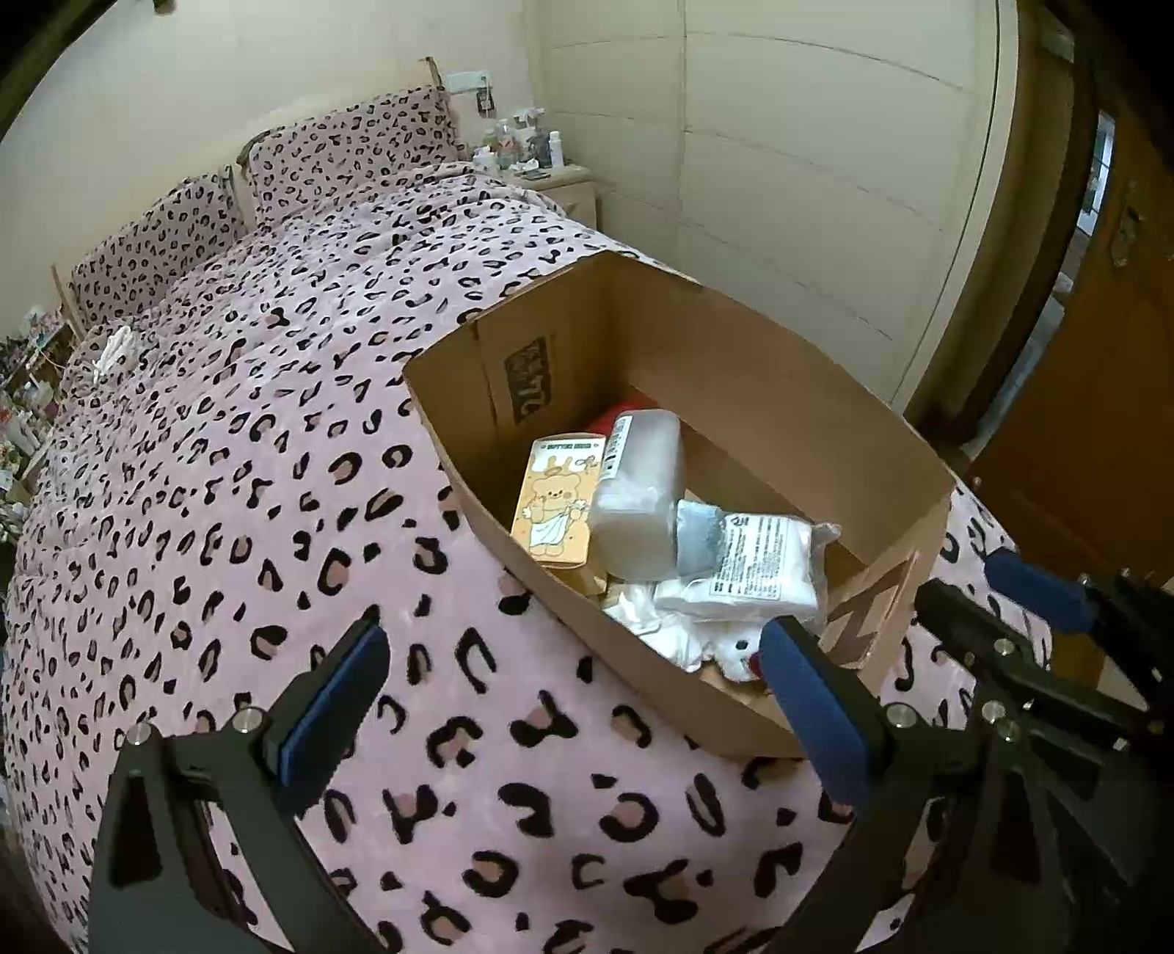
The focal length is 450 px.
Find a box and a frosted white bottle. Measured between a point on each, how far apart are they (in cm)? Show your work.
Box: pixel (780, 432), depth ≈ 23.9 cm
Frosted white bottle: pixel (642, 475), depth ≈ 22.8 cm
Gap across the image ≈ 8.7 cm
Depth gap = 23.9 − 22.8 = 1.1 cm
Distance = √(gap across the image² + depth gap²) = √(8.7² + 1.1²) = 8.8 cm
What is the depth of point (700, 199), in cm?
105.7
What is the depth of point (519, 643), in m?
0.280
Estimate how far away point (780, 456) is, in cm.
24.7
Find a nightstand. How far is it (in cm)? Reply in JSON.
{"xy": [569, 187], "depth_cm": 135.2}
